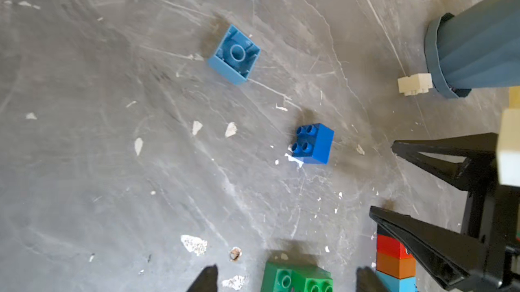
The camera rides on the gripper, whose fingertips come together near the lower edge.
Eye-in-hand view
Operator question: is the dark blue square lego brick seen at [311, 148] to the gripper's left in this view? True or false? false
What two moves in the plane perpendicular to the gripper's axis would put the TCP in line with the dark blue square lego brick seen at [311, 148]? right: 27 mm and down: 39 mm
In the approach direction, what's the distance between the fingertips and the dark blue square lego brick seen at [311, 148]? roughly 152 mm
